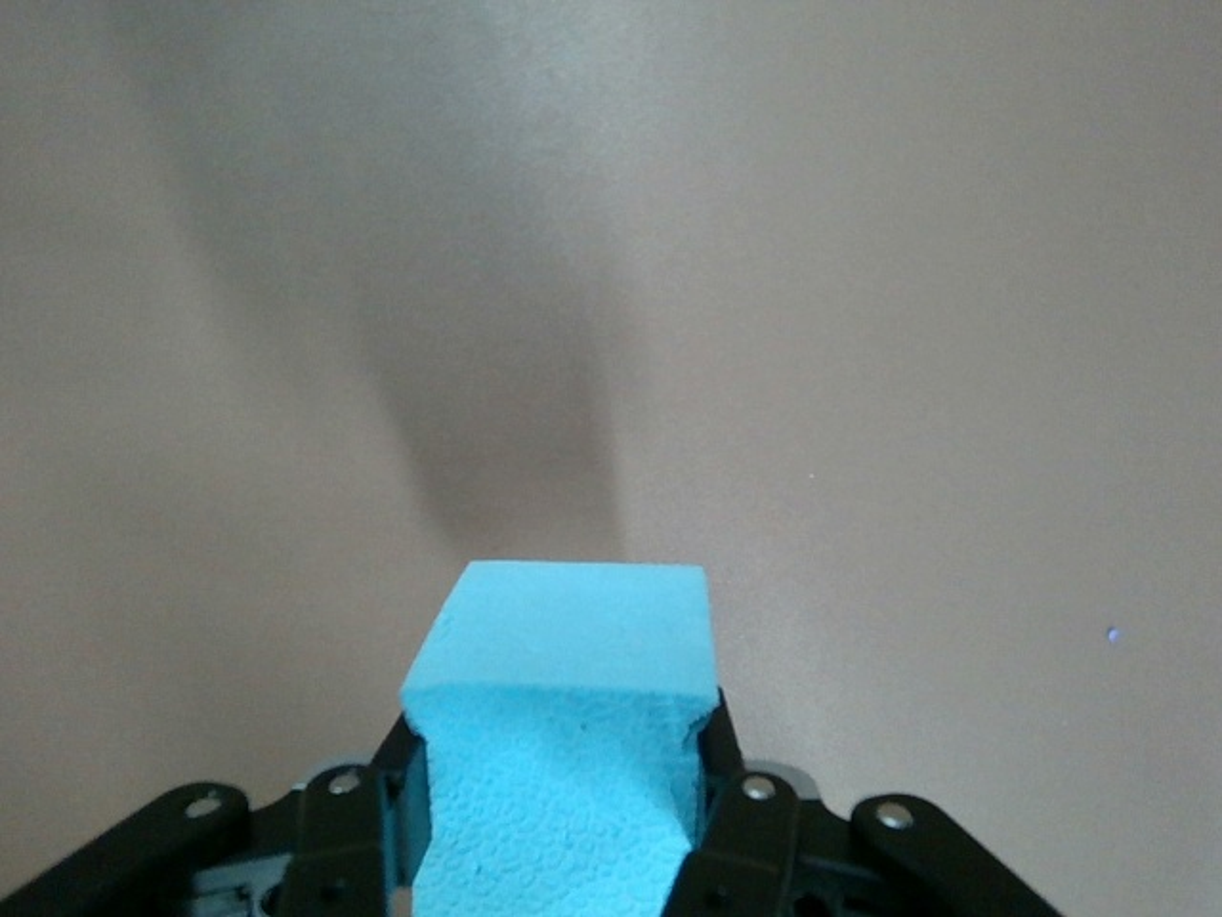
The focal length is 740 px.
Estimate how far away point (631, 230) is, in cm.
26.3
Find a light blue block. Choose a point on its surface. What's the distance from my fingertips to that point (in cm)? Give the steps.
Where the fingertips would meet: at (570, 746), depth ≈ 16.4 cm
Light blue block: at (562, 686), depth ≈ 13.0 cm
Forward = object depth − fingertip depth = 13.0 − 16.4 = -3.4 cm
Right of the fingertips ≈ 0.1 cm
Down from the fingertips ≈ -2.4 cm
Distance = √(forward² + right² + down²) = √((-3.4)² + 0.1² + (-2.4)²) = 4.2 cm
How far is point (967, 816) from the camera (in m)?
0.297
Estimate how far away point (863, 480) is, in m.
0.277
